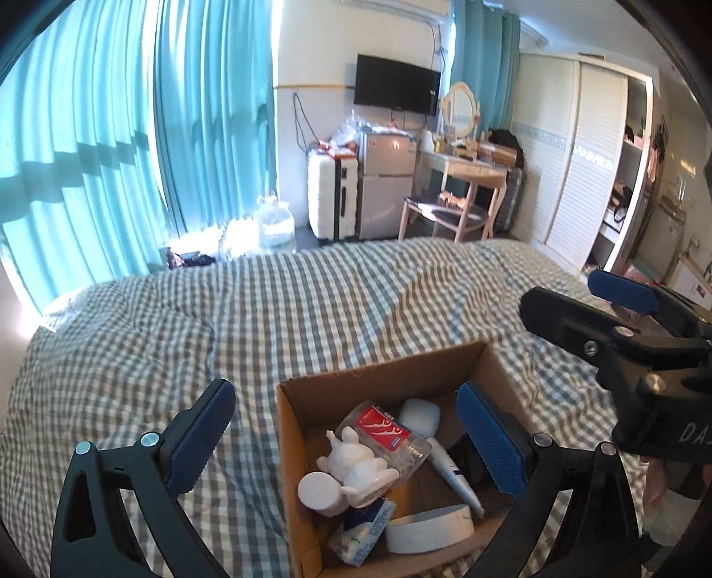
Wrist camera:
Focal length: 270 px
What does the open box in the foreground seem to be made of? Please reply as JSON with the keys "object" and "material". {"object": "open box", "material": "cardboard"}
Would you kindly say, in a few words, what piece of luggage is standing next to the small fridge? A white suitcase
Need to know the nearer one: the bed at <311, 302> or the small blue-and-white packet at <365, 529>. the small blue-and-white packet
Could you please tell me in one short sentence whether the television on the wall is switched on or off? The television appears to be off, as its screen is dark.
